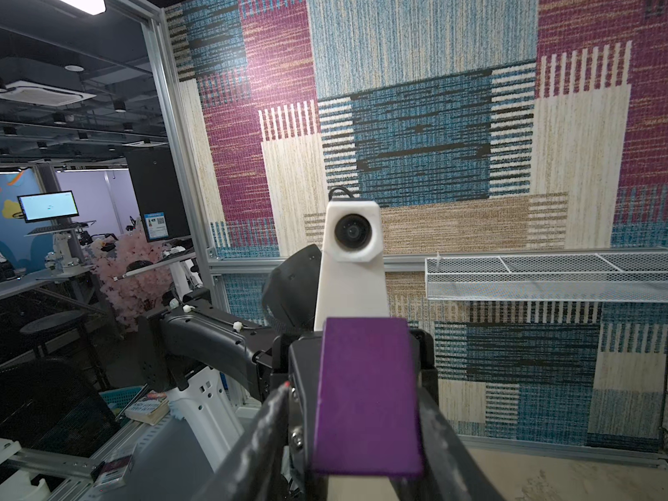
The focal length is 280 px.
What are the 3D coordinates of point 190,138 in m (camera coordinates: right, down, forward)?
(-0.332, -0.244, 0.672)

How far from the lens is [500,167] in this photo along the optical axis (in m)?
0.508

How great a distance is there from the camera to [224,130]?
2.109 ft

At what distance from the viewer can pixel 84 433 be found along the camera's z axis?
3.675 ft

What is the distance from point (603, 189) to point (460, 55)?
1.105 ft

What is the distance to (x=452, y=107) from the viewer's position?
1.651 feet

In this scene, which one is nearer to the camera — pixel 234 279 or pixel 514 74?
pixel 514 74

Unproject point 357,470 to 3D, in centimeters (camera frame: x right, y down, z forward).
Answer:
(0.6, 5.5, 7.5)

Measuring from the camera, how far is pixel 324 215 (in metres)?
0.630

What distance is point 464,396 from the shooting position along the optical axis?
658 millimetres

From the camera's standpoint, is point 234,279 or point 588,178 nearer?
point 588,178

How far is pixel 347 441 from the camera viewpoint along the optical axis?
79 mm

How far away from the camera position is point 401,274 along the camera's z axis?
617 mm

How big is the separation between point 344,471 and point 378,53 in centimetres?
59.6

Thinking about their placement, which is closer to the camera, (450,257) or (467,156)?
(467,156)

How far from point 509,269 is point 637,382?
1.177 feet

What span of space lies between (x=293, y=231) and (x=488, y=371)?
53.5cm

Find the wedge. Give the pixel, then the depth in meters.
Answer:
(365, 390), 0.085 meters
